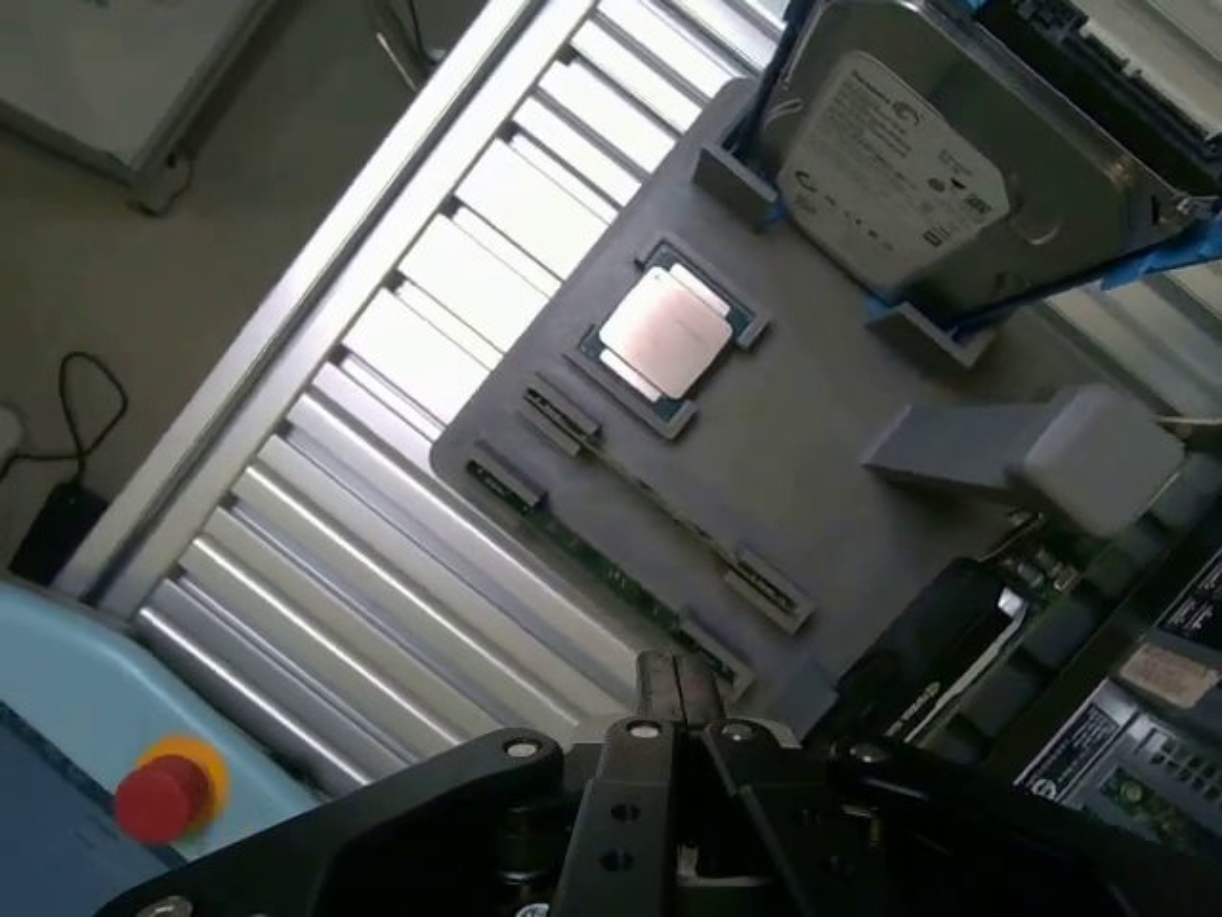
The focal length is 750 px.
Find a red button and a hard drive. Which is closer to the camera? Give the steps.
Red button: pixel (165, 795), depth ≈ 27.1 cm
Hard drive: pixel (898, 165), depth ≈ 21.5 cm
Depths: 21.5 < 27.1
Answer: hard drive
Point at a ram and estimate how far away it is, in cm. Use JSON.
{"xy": [613, 572], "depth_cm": 31.0}
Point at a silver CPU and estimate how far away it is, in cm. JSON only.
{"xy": [667, 331], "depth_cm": 29.6}
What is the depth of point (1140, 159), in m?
0.16
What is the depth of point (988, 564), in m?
0.27
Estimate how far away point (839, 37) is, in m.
0.19
